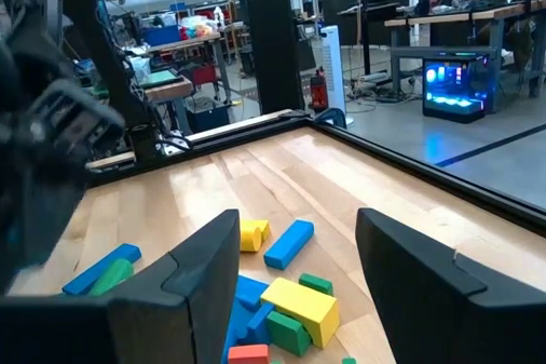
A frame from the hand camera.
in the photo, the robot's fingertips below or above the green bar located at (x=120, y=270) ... Above.
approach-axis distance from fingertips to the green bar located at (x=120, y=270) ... 230 millimetres.
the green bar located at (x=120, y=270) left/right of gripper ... Left.
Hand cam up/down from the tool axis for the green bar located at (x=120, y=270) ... Down.
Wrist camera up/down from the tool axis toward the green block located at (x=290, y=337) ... Down.
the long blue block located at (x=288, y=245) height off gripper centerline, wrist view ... 160 millimetres down.
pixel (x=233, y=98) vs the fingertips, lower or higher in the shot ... Higher.
